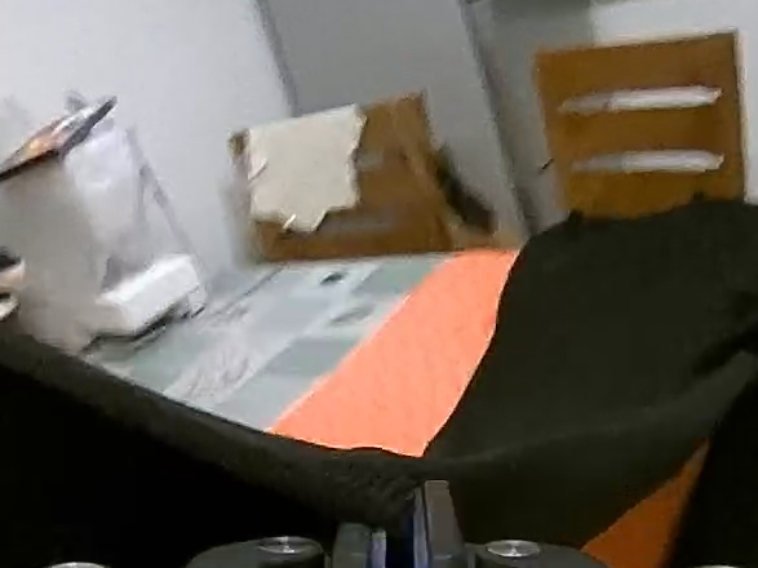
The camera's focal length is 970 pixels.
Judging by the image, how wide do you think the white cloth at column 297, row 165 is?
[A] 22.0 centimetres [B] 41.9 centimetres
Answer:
[A]
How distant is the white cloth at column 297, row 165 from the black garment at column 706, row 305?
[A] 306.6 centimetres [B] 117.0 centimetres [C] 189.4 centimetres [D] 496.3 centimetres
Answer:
[B]
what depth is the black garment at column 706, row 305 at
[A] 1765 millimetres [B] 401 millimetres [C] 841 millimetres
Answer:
[C]
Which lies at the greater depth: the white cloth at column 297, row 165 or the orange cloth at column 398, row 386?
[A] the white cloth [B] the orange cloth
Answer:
[A]
